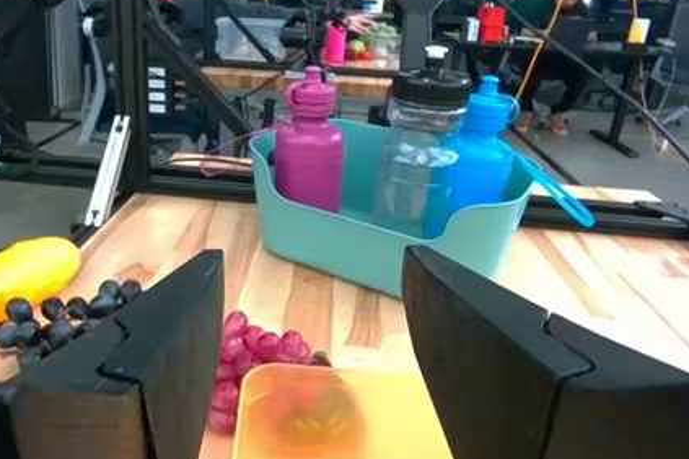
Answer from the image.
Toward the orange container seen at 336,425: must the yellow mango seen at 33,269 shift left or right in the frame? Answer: right
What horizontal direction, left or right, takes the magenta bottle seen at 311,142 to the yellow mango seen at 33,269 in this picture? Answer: left
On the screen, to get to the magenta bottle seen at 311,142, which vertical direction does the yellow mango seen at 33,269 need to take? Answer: up
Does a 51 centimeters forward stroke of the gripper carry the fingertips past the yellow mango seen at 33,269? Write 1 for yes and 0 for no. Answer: 1
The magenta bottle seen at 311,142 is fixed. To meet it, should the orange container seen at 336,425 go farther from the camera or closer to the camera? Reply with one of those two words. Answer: farther
